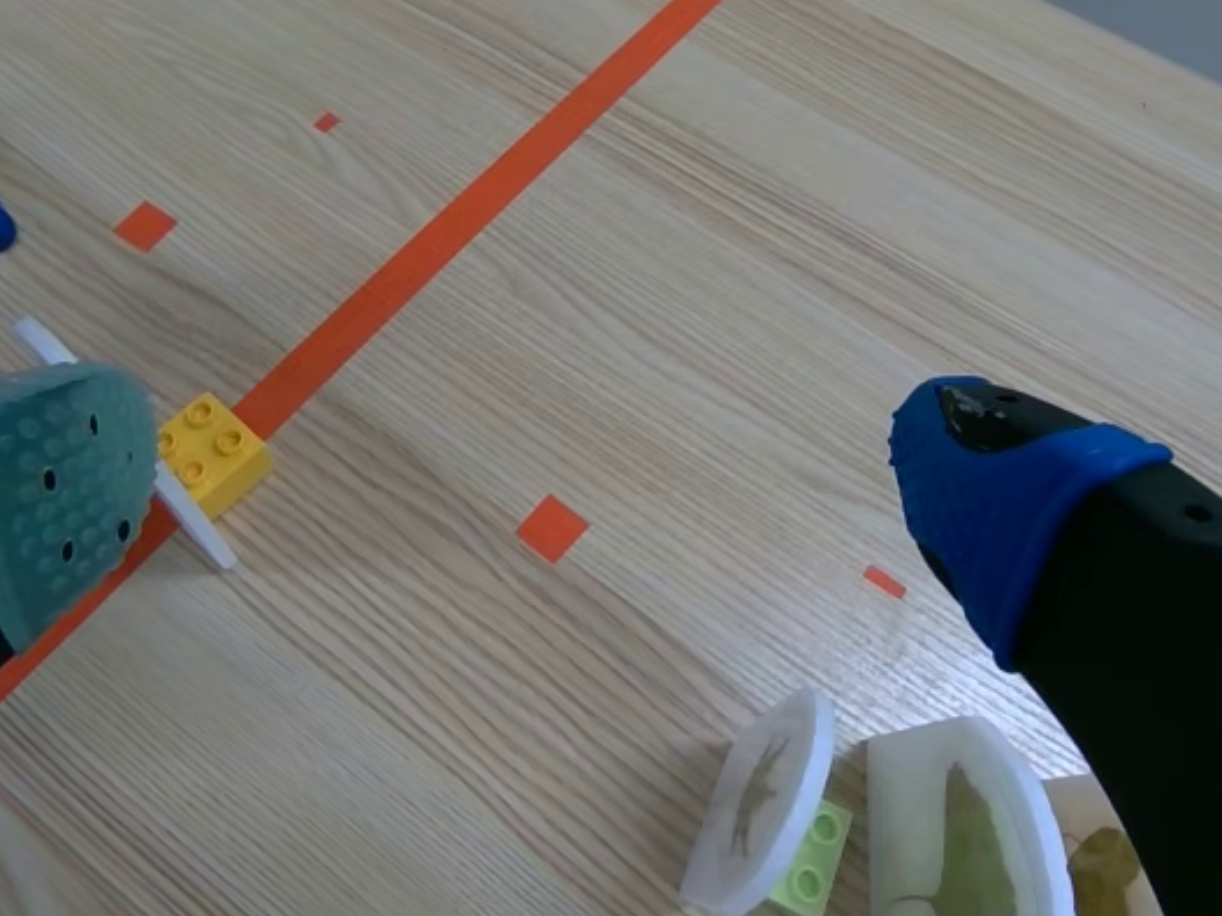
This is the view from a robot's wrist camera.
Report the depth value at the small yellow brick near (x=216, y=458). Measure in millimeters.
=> about 316 mm
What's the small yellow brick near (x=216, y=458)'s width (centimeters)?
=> about 2.8 cm
